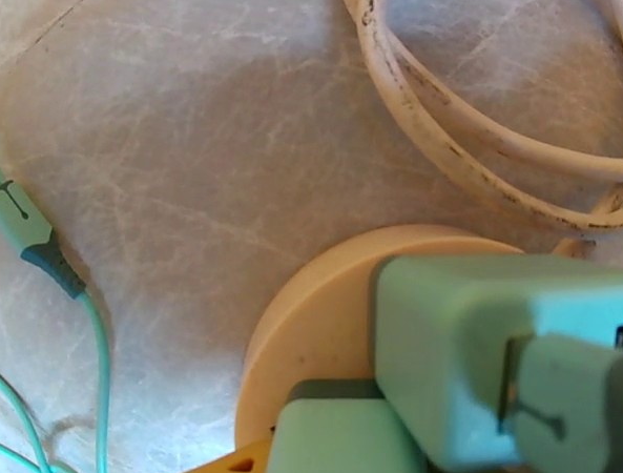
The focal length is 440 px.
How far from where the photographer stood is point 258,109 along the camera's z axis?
0.377 ft

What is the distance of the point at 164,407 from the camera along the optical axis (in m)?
0.123

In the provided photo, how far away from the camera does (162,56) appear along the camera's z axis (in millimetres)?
112

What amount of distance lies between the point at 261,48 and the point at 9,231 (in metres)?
0.087

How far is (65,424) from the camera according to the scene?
123mm

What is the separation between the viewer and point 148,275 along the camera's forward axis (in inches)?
4.66

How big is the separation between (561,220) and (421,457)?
73mm

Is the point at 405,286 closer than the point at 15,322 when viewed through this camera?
Yes

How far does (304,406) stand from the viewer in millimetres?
79

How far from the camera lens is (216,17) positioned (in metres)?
0.111

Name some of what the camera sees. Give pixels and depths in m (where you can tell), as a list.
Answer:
- round cream socket (319, 320): 0.091 m
- teal cable connector (565, 425)
- dirty white cord (502, 140)

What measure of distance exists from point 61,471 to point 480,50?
200 mm

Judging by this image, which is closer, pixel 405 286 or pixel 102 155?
pixel 405 286

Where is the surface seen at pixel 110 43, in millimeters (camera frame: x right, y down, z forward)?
(-60, -56, 111)

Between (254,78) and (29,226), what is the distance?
76 millimetres

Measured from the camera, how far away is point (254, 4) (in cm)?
11.1

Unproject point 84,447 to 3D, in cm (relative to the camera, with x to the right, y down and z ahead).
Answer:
(-8.0, 7.2, 12.4)

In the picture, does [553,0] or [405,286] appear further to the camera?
[553,0]
